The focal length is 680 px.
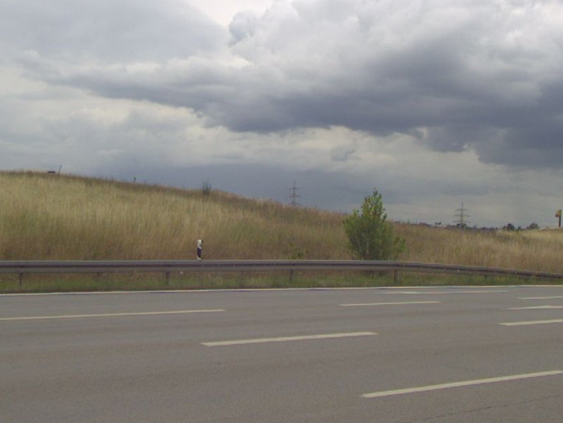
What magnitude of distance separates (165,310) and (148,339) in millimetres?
3447

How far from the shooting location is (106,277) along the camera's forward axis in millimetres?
18027

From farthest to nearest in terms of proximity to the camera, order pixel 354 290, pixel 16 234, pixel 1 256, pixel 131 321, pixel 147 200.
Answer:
1. pixel 147 200
2. pixel 16 234
3. pixel 1 256
4. pixel 354 290
5. pixel 131 321

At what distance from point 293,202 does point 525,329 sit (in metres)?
36.9

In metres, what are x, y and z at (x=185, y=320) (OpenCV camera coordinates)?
(-1.58, 1.71, 11.00)

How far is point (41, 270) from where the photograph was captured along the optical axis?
808 inches

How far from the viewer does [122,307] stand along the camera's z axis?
12.4 metres

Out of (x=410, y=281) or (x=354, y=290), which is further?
(x=410, y=281)

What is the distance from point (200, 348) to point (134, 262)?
10.9 metres

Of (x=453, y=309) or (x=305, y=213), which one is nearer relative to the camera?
(x=453, y=309)

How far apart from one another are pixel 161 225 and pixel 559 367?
19.1 metres

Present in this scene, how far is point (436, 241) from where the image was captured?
33532 mm

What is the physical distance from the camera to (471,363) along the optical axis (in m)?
8.01

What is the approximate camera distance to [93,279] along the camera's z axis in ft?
58.4

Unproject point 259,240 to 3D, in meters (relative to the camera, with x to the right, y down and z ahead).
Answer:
(-0.90, 1.10, 27.16)

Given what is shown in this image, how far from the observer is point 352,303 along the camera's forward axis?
14.3m

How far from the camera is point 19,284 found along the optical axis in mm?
16998

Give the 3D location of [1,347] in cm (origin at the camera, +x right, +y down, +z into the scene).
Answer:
(-337, 157, 797)

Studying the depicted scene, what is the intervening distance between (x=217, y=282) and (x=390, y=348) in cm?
1104

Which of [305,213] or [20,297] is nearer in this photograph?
[20,297]

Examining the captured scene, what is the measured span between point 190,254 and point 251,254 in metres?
2.44

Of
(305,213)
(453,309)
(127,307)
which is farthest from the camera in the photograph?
(305,213)

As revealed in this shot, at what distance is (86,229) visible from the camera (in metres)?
23.8
